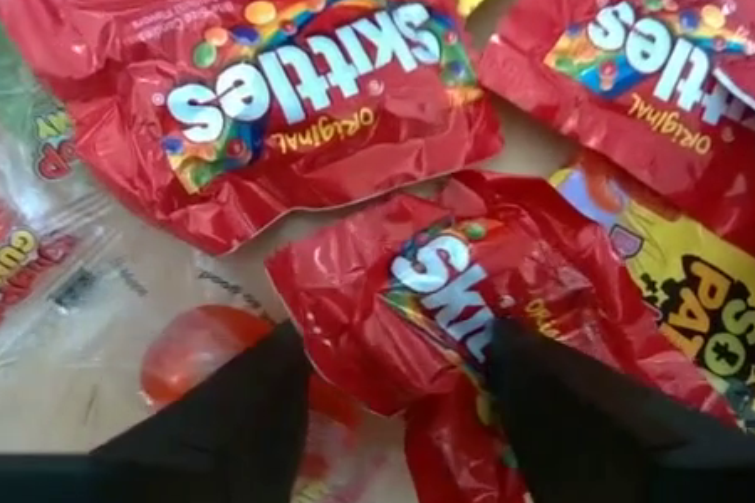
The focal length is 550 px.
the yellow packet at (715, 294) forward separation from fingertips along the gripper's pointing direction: 0.6 cm
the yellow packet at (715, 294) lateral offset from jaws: right 6.6 cm
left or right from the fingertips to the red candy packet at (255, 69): left
